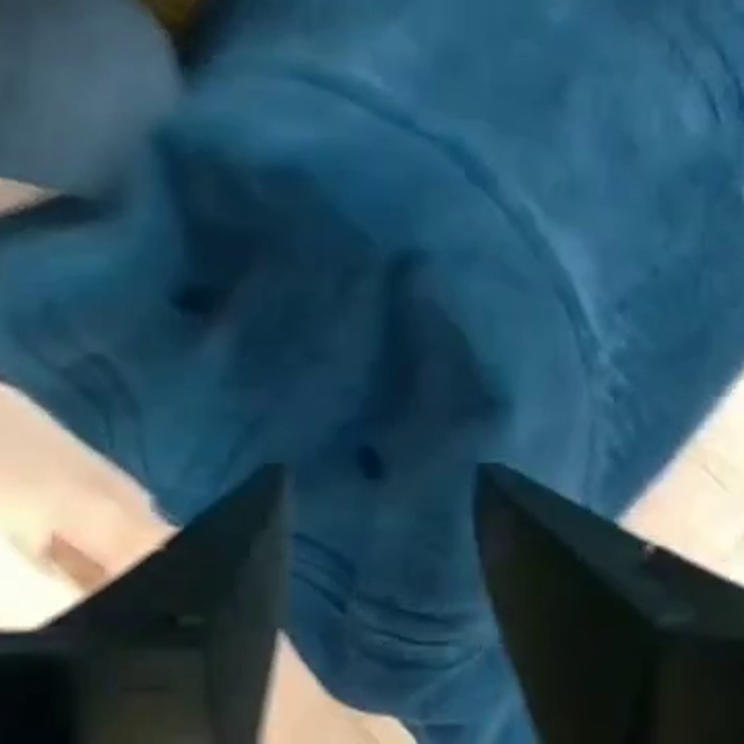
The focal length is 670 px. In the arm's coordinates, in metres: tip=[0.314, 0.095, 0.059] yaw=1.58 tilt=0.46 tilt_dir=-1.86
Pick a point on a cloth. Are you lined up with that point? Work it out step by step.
Cloth: pixel (443, 261)
Going straight down, the gripper lands at: (418, 463)
Error right in the picture ≈ 0.003 m
Error up in the picture ≈ 0.036 m
Picture right, in the arm's axes = (cos(yaw), sin(yaw)) = (cos(1.58), sin(1.58)) = (-0.009, 1.000)
Picture up, in the arm's axes = (-sin(yaw), cos(yaw)) = (-1.000, -0.009)
Move = error right · picture right + error up · picture up = 0.003 · (-0.009, 1.000) + 0.036 · (-1.000, -0.009) = (-0.036, 0.003) m
Target = tip + move = (0.314, 0.095) + (-0.036, 0.003) = (0.278, 0.098) m
Length of the move = √((-0.036)² + 0.003²) = 0.036 m
Lined up (within 0.02 m)? 0.036 ≥ 0.02, so no
